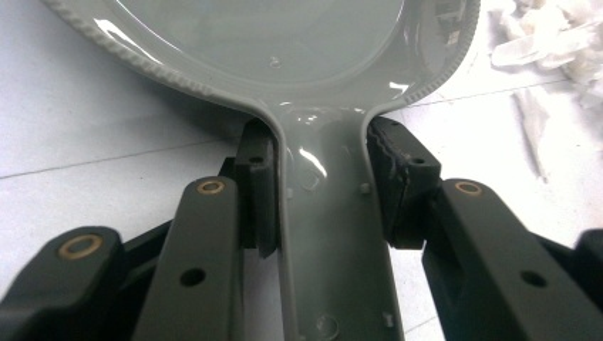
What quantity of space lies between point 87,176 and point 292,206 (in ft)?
0.21

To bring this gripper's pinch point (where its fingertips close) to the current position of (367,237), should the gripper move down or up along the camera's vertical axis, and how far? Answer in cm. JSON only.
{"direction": "down", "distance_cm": 2.3}

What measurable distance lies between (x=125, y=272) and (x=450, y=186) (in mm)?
76

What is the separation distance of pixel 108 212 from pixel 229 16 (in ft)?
0.26

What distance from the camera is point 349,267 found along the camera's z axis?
0.08 meters

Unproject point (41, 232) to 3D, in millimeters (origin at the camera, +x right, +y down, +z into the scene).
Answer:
(-75, 18, 89)

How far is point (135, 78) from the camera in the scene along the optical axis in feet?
0.34

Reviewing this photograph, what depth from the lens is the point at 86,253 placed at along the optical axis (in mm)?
54

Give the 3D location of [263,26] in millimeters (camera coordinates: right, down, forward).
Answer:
(-14, -54, 116)

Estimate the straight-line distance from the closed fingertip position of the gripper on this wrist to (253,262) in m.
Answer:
0.04

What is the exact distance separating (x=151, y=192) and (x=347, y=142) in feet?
0.21

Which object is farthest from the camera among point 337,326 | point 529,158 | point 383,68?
point 529,158

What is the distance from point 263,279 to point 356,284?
0.04 meters

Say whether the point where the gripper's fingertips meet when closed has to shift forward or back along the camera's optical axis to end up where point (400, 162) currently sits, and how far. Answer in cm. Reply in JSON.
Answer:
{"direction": "back", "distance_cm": 2.6}

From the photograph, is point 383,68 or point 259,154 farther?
point 383,68

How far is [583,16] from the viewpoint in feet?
0.54

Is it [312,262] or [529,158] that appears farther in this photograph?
[529,158]

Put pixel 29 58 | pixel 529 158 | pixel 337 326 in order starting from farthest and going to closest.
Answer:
pixel 529 158 > pixel 29 58 > pixel 337 326

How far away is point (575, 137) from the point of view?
0.18m

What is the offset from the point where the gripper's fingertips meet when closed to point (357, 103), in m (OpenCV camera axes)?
(0.015, -0.019, 0.000)

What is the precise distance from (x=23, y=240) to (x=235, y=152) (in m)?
0.07

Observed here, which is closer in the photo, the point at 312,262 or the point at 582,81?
the point at 312,262

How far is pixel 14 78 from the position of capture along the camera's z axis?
0.303 feet

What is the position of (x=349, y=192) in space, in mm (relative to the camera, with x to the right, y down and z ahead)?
(14, 6, 91)

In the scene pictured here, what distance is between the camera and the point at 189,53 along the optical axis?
0.342 ft

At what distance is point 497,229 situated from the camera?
0.06 metres

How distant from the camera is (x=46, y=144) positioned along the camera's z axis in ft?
0.30
